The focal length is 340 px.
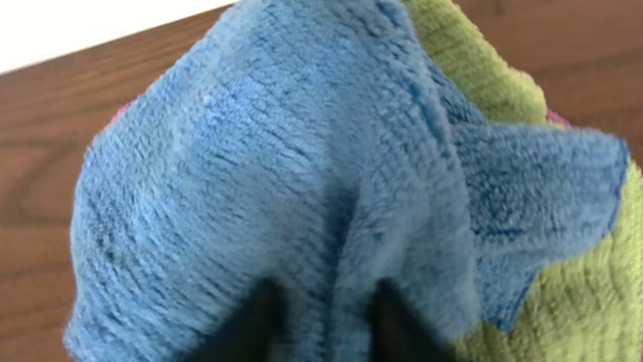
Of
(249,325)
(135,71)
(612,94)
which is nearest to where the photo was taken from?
(249,325)

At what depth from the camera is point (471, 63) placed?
11.0 centimetres

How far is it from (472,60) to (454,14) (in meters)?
0.02

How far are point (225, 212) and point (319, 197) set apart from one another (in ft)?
0.09

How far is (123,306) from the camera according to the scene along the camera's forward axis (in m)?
0.10

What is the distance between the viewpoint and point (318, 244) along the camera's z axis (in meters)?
0.09

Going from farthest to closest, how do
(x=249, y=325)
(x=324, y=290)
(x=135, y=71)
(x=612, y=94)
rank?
(x=135, y=71), (x=612, y=94), (x=324, y=290), (x=249, y=325)

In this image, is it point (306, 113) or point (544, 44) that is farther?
point (544, 44)

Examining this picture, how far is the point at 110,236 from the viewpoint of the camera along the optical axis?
0.11m

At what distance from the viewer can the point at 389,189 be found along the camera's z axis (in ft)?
0.29

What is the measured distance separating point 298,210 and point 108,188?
0.224ft

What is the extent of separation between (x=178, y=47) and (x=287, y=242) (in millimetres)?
163

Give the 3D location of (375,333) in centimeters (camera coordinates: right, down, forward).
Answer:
(1.4, 3.9, 8.6)

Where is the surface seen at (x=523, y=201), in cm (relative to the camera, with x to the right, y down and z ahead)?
(5.5, 0.6, 9.2)

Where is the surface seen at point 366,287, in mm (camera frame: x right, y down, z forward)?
(12, 28, 87)

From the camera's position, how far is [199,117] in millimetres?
101

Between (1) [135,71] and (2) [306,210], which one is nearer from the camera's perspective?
(2) [306,210]

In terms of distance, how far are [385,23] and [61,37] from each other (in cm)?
22.0

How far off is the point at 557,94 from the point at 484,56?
8.5cm

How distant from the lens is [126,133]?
0.390 feet

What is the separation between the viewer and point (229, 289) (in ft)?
0.31

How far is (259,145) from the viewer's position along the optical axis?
9.6 centimetres

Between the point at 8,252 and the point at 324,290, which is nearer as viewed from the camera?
the point at 324,290
